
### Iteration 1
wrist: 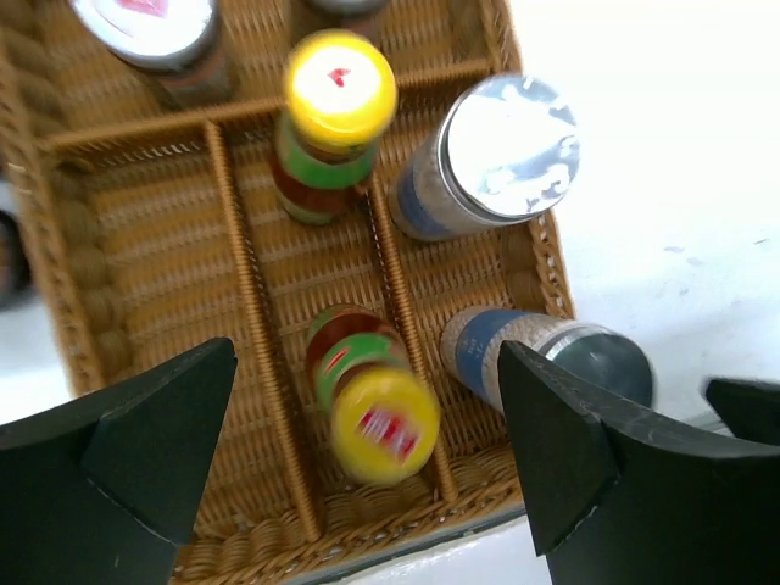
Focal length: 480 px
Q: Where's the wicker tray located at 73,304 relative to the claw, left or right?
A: Left.
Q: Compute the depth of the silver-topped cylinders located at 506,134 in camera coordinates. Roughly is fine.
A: Approximately 0.19 m.

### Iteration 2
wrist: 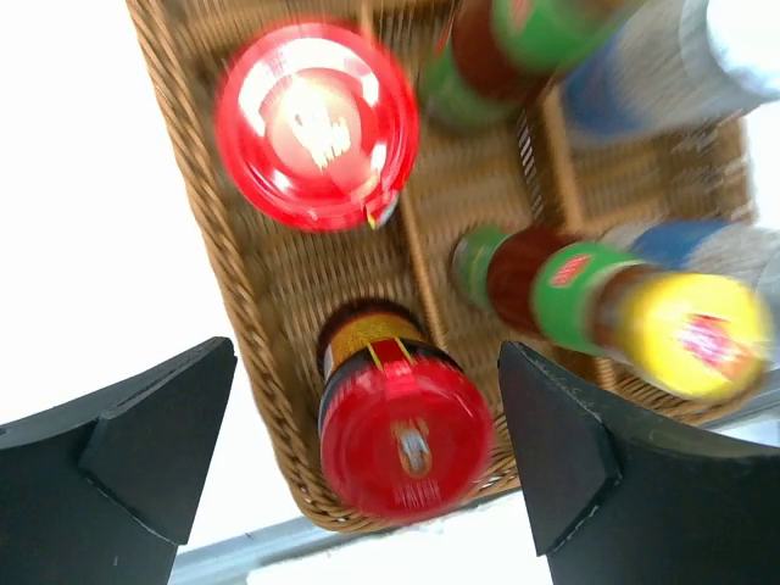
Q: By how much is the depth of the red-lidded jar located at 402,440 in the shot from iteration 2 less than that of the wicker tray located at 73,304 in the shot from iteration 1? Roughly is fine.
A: 0.08 m.
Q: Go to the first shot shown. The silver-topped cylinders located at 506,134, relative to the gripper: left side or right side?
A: Right.
